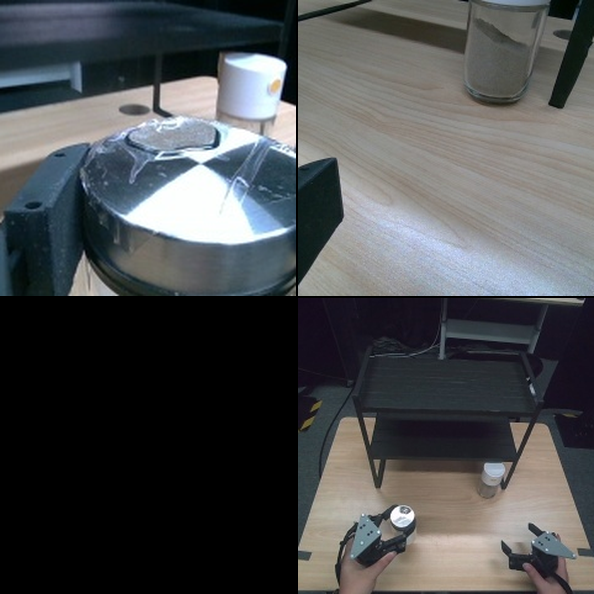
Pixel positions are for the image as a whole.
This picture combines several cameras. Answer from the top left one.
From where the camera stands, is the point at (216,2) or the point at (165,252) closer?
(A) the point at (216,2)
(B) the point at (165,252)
B
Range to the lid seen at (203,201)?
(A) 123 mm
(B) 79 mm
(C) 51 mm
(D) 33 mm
B
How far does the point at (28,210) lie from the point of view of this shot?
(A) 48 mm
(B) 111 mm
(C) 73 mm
C
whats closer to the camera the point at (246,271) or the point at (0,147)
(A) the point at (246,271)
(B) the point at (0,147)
A
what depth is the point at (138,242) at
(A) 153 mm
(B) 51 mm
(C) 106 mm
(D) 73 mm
D
